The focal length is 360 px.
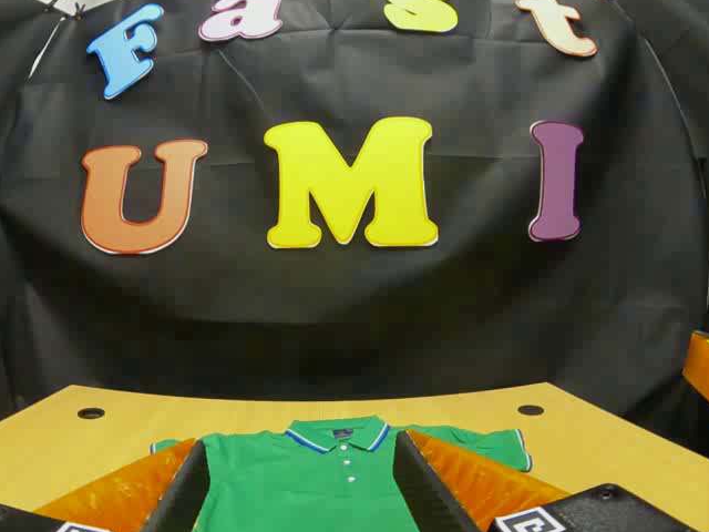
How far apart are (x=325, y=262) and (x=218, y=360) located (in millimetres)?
304

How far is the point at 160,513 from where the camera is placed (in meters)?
0.06

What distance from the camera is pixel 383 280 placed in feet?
2.23

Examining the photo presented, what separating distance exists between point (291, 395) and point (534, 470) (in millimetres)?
477

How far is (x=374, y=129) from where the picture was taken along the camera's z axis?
0.69 meters

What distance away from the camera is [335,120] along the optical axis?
26.77 inches

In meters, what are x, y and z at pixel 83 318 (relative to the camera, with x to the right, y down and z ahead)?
(-0.572, 0.123, 0.589)

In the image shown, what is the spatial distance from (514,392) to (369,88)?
0.80 m

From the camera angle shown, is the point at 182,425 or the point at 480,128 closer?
the point at 182,425

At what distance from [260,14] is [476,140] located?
0.62 m

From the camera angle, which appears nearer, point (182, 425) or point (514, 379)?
point (182, 425)

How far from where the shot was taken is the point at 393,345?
2.238 ft

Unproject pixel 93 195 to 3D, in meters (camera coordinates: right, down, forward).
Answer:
(-0.547, -0.183, 0.597)

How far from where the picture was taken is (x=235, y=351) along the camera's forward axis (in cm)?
64.0

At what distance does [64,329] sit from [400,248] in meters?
0.75

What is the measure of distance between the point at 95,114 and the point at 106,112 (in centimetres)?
3.2

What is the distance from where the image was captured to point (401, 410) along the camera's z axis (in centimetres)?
60.7

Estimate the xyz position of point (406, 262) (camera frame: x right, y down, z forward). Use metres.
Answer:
(0.101, -0.009, 0.688)

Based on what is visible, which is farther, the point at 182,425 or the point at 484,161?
the point at 484,161

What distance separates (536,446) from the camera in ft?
1.42

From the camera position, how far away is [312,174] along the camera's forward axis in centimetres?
67.2
